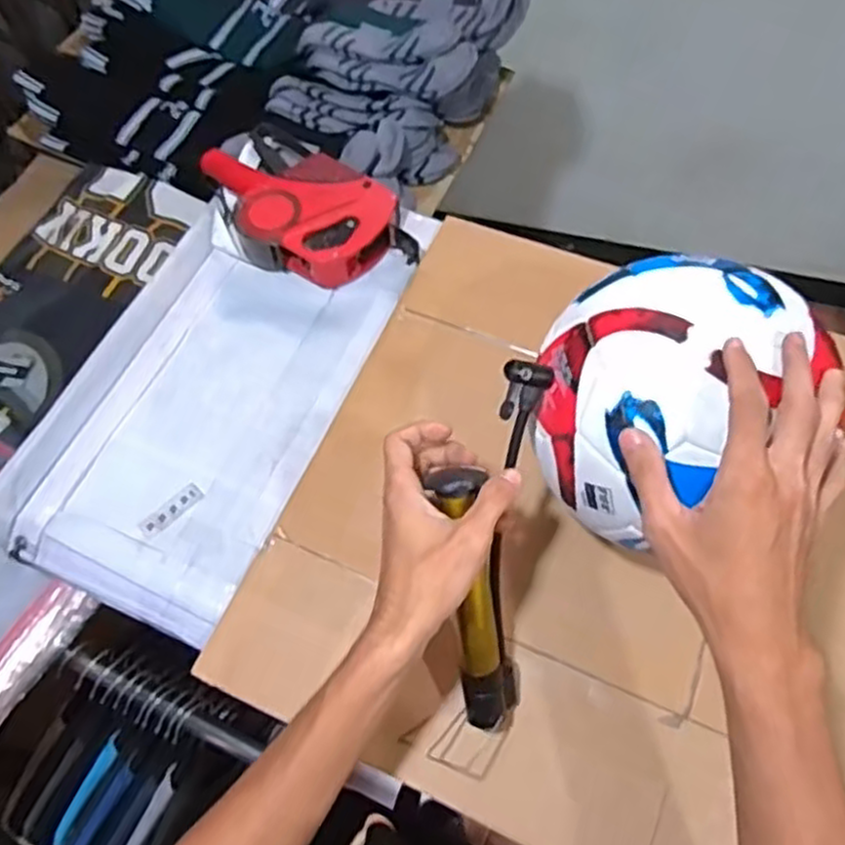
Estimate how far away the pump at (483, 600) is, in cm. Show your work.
Endpoints: (514, 358), (474, 727)
Physical size ≈ 26.1 cm
Size in pixels = √((514 - 474)² + (727 - 358)²) = 371 px
Focal length ≈ 740 px
Distance = focal length · physical size / size in pixels = 740 · 26.1 / 371 = 52.1 cm
